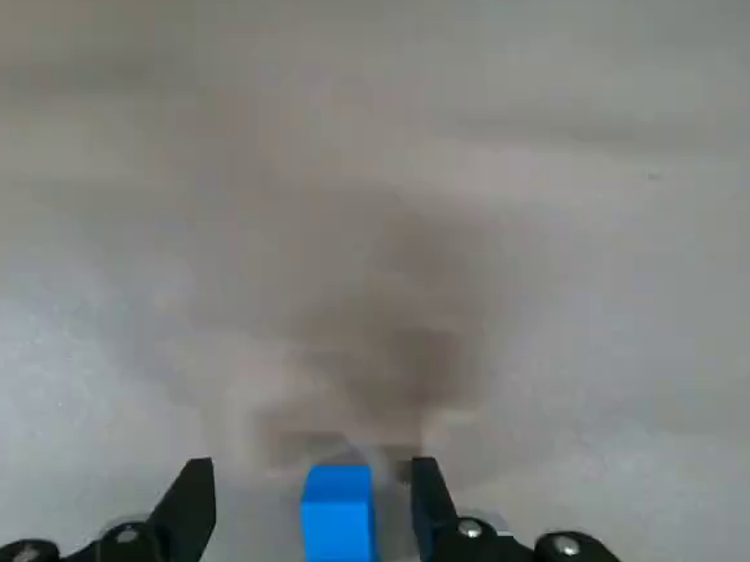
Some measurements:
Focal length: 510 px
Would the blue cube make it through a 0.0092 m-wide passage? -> No.
